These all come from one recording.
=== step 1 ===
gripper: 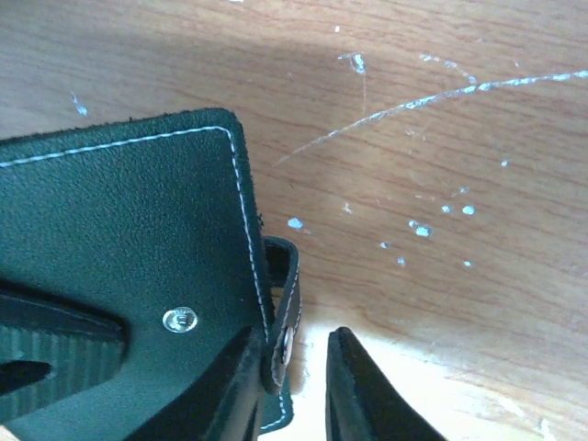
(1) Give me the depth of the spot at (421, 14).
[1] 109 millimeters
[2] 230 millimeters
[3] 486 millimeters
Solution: 1
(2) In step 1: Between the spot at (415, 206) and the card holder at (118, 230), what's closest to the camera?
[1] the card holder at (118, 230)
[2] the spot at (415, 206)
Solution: 1
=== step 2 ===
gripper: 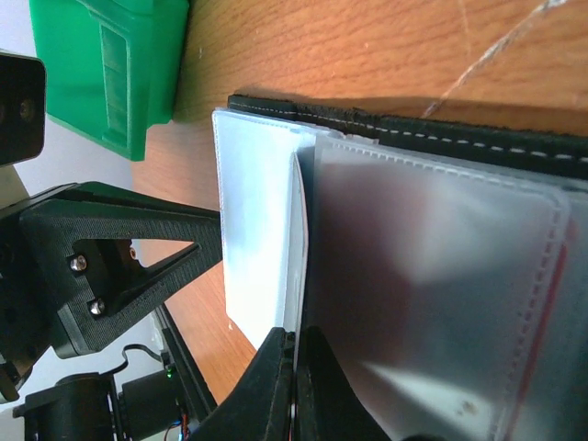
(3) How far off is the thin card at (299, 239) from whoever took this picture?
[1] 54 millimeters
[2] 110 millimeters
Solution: 2
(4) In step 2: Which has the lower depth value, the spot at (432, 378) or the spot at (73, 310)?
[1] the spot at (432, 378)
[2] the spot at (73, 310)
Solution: 1
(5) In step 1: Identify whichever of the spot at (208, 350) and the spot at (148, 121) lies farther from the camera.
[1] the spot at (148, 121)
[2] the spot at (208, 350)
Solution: 2
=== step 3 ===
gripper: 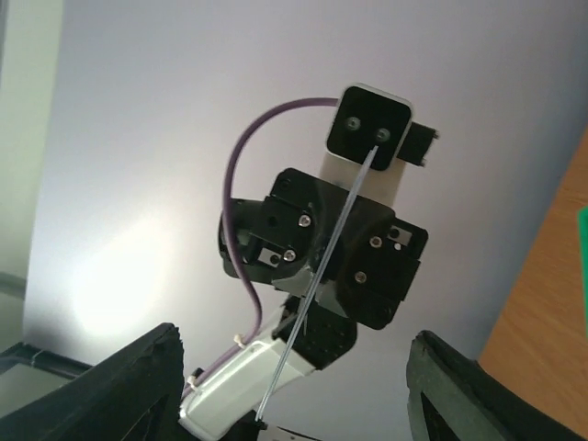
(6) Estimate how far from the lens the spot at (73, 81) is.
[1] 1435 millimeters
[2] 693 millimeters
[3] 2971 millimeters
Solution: 2
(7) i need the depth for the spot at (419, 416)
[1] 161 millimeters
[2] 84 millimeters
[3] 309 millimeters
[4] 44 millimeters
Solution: 2
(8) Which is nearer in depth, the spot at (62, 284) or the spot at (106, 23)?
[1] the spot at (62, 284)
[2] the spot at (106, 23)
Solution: 2
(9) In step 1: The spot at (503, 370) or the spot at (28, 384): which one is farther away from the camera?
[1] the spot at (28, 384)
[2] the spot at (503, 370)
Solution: 2
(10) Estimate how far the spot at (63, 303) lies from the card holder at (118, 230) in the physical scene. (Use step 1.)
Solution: 25 millimeters
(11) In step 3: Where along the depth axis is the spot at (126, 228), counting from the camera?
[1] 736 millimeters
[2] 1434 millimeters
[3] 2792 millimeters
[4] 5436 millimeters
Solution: 1
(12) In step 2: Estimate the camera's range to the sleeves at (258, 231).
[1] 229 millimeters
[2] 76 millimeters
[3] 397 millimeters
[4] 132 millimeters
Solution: 4
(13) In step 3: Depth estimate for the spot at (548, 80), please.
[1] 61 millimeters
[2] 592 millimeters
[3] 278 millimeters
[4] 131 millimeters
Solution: 2
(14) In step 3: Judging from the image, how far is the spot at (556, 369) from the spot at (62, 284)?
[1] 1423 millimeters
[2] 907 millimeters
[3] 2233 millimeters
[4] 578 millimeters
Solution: 2
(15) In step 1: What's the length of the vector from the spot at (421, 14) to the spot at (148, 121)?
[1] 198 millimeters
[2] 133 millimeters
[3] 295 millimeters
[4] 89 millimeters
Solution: 4
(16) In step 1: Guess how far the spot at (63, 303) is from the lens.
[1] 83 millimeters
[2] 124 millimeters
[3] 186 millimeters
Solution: 1
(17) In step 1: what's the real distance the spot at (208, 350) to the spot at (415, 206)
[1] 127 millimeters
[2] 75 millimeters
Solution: 2
